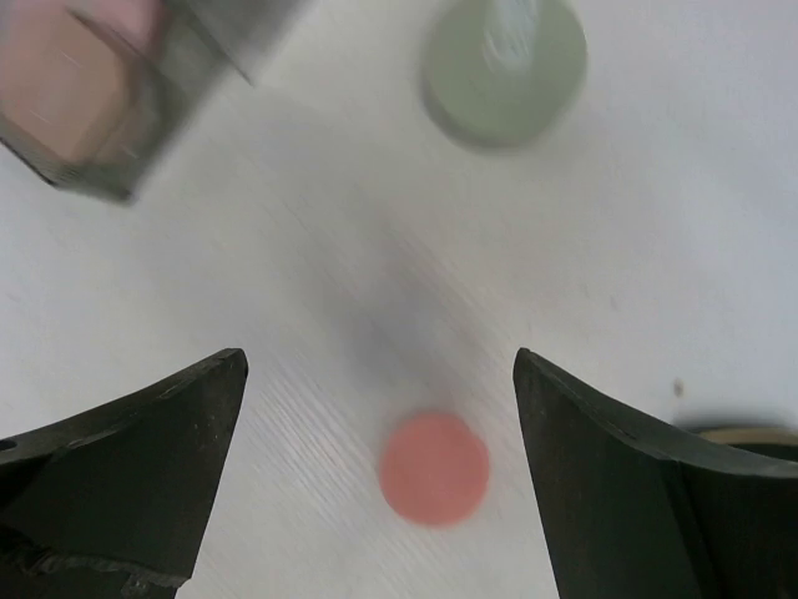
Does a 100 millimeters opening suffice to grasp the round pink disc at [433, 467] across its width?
Yep.
